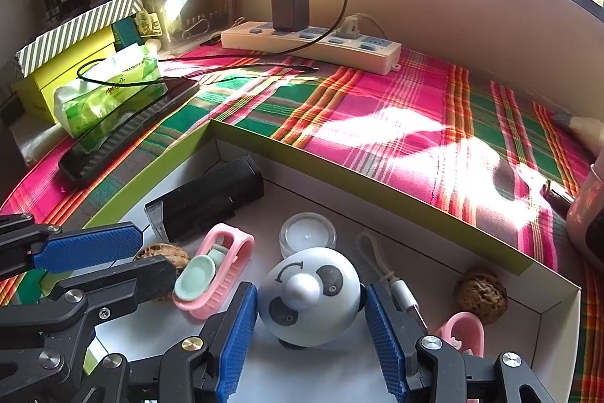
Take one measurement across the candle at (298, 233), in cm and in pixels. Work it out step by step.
Physical size ≈ 2.7 cm
Edge pixels: (278, 238), (333, 226)
Size in the image = sqrt((333 - 278)^2 + (238 - 226)^2) = 56 px
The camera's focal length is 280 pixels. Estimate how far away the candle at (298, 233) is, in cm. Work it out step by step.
Depth = focal length * physical size / size in the image = 280 * 2.7 / 56 = 13.5 cm
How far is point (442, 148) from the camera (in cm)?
20.5
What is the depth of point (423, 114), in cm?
23.8
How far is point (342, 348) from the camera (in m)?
0.117
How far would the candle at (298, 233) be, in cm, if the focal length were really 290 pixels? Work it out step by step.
Depth = focal length * physical size / size in the image = 290 * 2.7 / 56 = 14.0 cm
